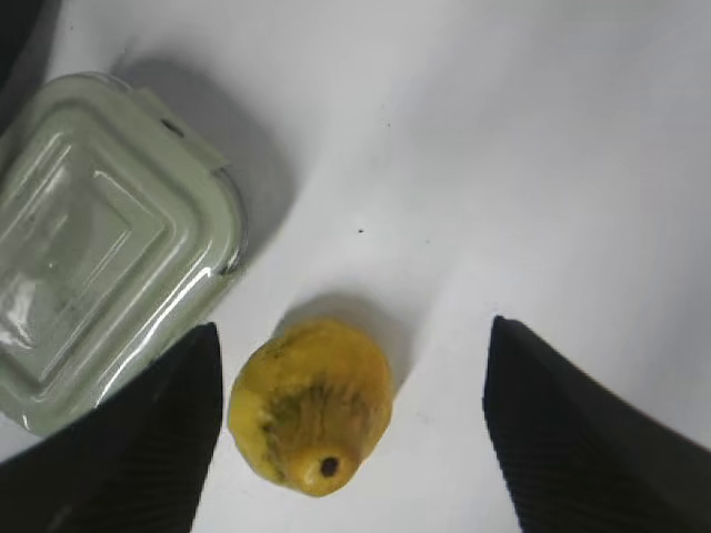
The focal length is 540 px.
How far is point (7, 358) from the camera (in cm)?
22.8
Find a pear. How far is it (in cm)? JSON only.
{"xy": [313, 405], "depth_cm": 20.3}
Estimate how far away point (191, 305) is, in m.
0.219
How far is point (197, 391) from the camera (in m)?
0.102
